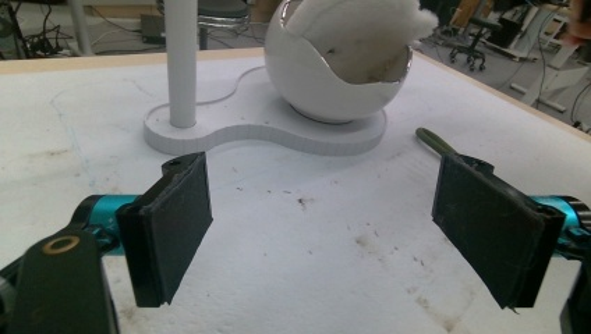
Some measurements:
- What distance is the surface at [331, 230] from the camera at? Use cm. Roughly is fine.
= 21
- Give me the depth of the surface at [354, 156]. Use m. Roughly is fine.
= 0.29
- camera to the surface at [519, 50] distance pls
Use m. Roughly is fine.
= 3.31
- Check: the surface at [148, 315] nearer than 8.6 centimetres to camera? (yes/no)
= No
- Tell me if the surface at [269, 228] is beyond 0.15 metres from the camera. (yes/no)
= Yes
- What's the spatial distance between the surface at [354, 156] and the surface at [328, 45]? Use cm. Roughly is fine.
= 10
